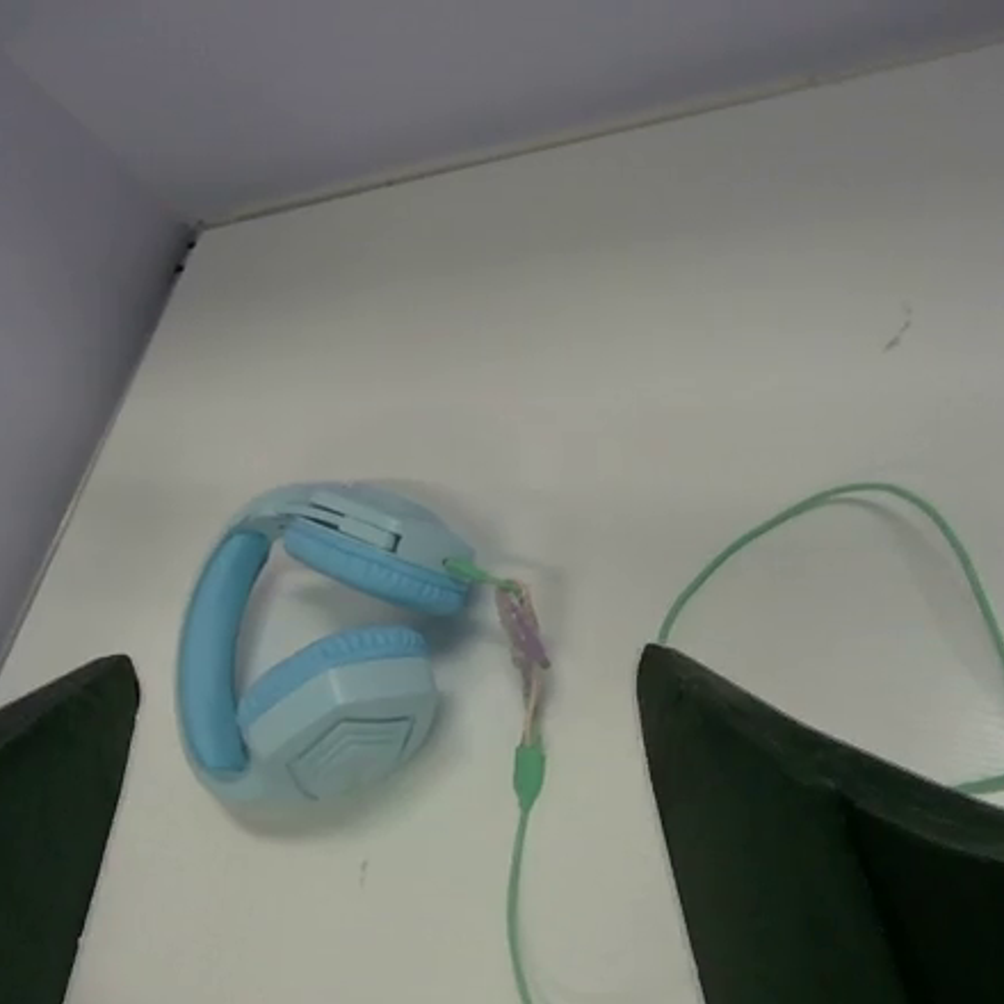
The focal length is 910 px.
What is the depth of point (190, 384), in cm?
78.3
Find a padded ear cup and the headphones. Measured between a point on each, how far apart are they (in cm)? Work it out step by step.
Padded ear cup: pixel (350, 560), depth ≈ 46.1 cm
Headphones: pixel (338, 713), depth ≈ 42.1 cm
Offset across the image ≈ 7.1 cm
Depth offset = 46.1 - 42.1 = 4.0 cm
Straight-line distance = √(offset across the image² + depth offset²) = √(7.1² + 4.0²) = 8.1 cm
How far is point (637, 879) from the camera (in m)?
0.399
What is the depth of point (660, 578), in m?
0.453
